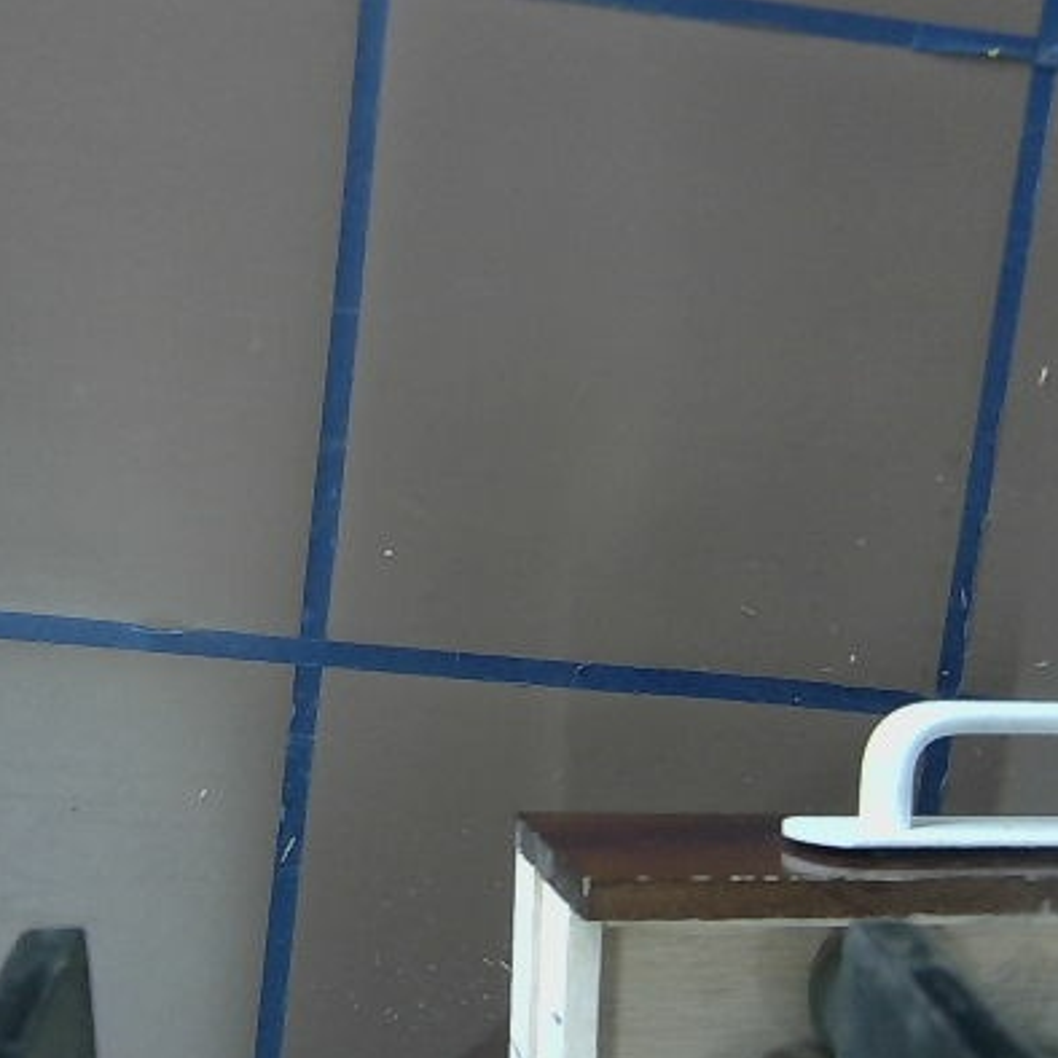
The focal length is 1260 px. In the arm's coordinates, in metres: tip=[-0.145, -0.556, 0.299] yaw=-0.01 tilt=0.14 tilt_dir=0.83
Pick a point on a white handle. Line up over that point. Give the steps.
White handle: pixel (882, 820)
Spot straight below the gripper: (350, 660)
Gap right in the picture ≈ 0.121 m
Gap up in the picture ≈ -0.023 m
Picture right, in the arm's axes = (cos(yaw), sin(yaw)) = (cos(-0.01), sin(-0.01)) = (1.000, -0.010)
Picture up, in the arm's axes = (-sin(yaw), cos(yaw)) = (0.010, 1.000)
Move = gap right × picture right + gap up × picture up = 0.121 × (1.000, -0.010) + (-0.023) × (0.010, 1.000) = (0.121, -0.024) m
Target = tip + move = (-0.145, -0.556) + (0.121, -0.024) = (-0.024, -0.580) m
Distance to move = √(0.121² + (-0.024)²) = 0.123 m
Lined up before the move (within 0.02 m)? 0.123 ≥ 0.02, so no
